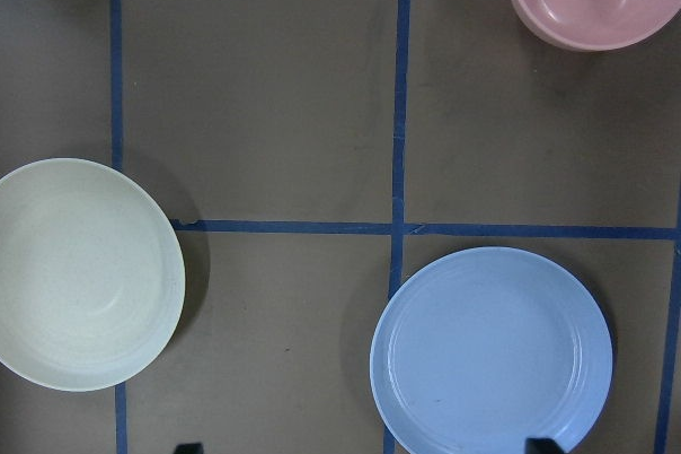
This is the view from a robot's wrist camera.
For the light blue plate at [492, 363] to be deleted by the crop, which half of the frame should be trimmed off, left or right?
Right

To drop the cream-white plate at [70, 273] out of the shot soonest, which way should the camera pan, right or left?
Right

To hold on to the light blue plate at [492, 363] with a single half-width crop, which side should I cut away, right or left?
Left

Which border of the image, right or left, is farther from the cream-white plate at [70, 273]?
Right

